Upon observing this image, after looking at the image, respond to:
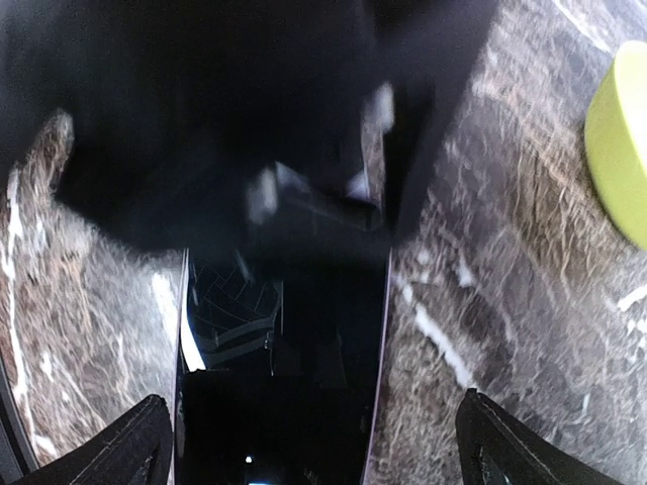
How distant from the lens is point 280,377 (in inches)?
4.78

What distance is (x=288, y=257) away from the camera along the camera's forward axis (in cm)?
12.8

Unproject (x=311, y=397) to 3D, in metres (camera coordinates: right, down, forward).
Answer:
(-0.001, 0.057, 0.120)

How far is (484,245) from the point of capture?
0.132 metres

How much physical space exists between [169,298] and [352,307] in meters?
0.071

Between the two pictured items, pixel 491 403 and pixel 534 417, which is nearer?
pixel 491 403

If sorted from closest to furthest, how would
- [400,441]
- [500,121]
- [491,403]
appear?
[491,403] → [400,441] → [500,121]

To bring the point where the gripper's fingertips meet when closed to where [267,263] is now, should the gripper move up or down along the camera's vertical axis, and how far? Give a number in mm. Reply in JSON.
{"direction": "up", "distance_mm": 45}

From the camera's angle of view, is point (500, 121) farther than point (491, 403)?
Yes

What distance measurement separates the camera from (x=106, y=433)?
66 mm

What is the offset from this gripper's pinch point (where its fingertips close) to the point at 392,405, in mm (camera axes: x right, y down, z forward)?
(29, 10, 26)

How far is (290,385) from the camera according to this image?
0.397 feet

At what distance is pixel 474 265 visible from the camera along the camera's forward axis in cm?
13.1

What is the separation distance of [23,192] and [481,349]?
0.752 ft

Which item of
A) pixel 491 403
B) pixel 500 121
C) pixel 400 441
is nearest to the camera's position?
pixel 491 403

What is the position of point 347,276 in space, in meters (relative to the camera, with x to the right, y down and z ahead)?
(0.012, 0.012, 0.128)

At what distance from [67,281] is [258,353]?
9.3cm

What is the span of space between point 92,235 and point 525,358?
194 mm

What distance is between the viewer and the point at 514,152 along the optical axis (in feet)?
0.463

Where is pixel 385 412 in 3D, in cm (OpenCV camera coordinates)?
(2.7, 6.4, 11.9)

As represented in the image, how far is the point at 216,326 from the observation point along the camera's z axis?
124mm

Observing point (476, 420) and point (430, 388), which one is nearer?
point (476, 420)

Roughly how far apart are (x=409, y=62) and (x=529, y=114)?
0.151m

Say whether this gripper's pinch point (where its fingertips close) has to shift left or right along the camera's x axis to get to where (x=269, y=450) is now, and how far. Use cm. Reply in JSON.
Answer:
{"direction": "left", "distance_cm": 1.7}

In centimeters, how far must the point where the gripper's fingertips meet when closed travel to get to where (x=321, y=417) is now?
2.8

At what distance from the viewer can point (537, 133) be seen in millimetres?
144

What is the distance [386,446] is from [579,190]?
0.151 m
